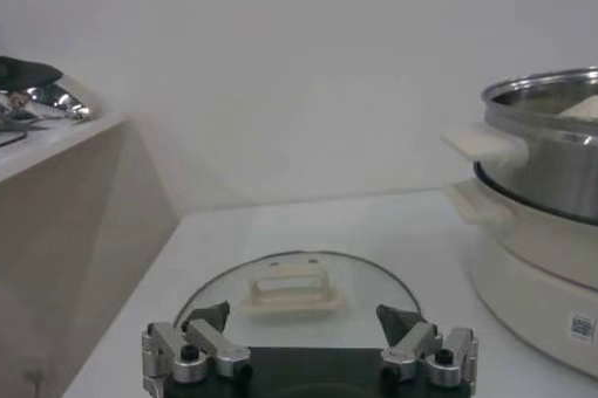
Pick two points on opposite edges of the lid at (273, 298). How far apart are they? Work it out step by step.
True span ≈ 28.3 cm
Edges: (192, 297), (417, 301)
Span in pixels = √((417 - 192)² + (301 - 297)²) = 225 px
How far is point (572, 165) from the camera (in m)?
0.28
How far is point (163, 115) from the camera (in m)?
0.69
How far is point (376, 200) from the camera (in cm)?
68.8
